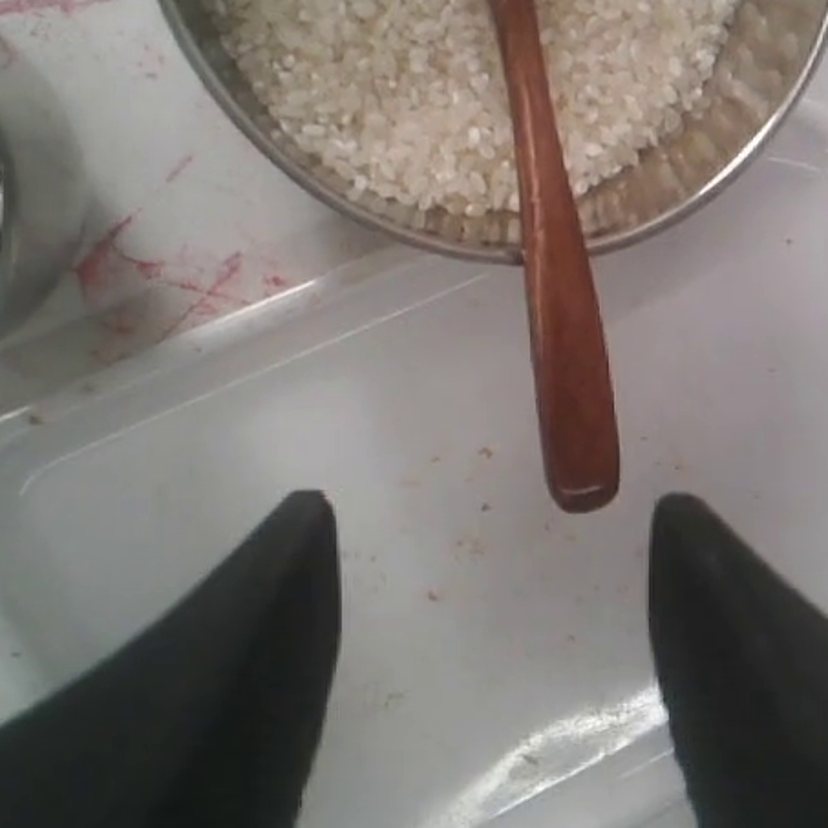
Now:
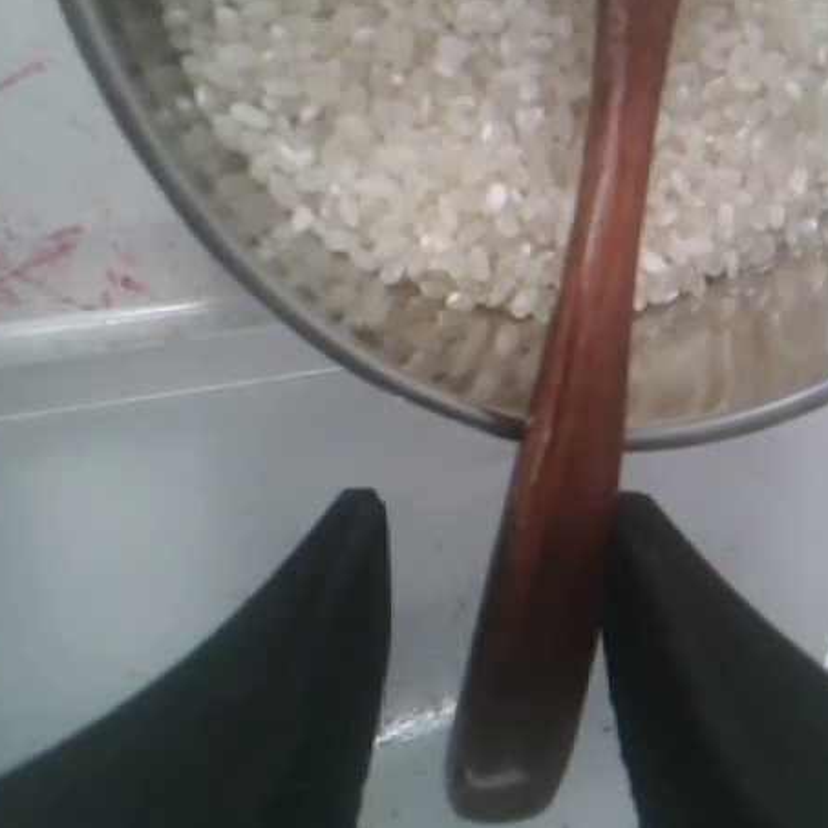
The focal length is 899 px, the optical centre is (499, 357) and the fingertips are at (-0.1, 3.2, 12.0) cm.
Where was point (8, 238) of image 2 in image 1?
[199, 271]
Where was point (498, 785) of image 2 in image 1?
[583, 492]
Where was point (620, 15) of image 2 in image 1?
out of view
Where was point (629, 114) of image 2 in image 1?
[521, 50]
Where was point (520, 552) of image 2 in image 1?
[540, 323]
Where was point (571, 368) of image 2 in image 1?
[534, 206]
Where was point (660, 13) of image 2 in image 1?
out of view
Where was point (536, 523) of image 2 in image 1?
[544, 301]
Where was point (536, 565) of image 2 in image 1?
[552, 325]
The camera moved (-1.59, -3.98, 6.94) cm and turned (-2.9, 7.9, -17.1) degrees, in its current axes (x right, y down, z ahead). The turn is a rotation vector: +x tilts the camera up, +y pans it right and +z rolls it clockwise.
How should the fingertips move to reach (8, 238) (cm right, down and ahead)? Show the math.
Match in image 1: (199, 271)
Lens distortion: small
Corrected for the turn = (199, 271) rotated by (2.9, -7.9, 17.1) degrees = (101, 110)
Parallax in y = 110 - 238 = -128 px
Pixels from centre = 110 - 357 = -247 px
Depth = (focal length * move down - pixels from centre * move ahead) / parallax = (899 * (-3.98) - (-247) * 6.94) / (-128) = (-3578.02 - (-1714.18)) / (-128) = -1863.84 / (-128) = 14.6 cm
Right of the camera = (x - centre x) * depth / focal length = (8 - 499) * 14.6 / 899 = -8.0 cm
Down from the camera = (y - centre y) * depth / focal length = (238 - 357) * 14.6 / 899 = -1.9 cm
From the fingertips = (right, down, depth) - fingertips = (-8.0, -1.9, 14.6) - (-0.1, 3.2, 12.0) = (-7.9, -5.1, 2.6) cm
Is that point where the fingertips would close? no
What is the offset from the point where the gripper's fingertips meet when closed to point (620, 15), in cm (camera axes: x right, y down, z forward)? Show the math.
Match in image 1: out of view, so can't triangulate
Depth by eye: about 10.7 cm
Right of the camera = (x - centre x) * depth / focal length = (620 - 499) * 10.7 / 899 = 1.4 cm
Down from the camera = (y - centre y) * depth / focal length = (15 - 357) * 10.7 / 899 = -4.1 cm
From the fingertips = (right, down, depth) - fingertips = (1.4, -4.1, 10.7) - (-0.1, 3.2, 12.0) = (1.5, -7.3, -1.3) cm
Is that point where the fingertips would close? no
